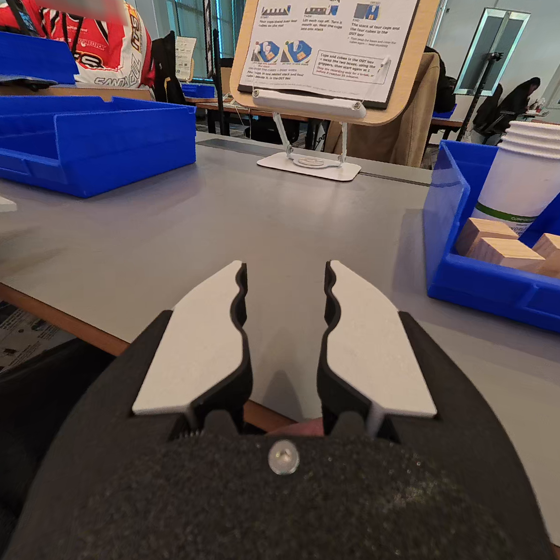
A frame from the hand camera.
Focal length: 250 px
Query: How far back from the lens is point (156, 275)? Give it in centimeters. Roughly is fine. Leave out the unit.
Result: 24
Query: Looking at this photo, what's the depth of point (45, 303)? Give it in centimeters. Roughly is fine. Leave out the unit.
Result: 21
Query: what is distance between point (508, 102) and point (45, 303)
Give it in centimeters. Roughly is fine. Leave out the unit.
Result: 654
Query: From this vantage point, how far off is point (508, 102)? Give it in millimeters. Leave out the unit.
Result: 4259
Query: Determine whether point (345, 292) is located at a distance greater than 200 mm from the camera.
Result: no
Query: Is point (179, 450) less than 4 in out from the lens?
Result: yes
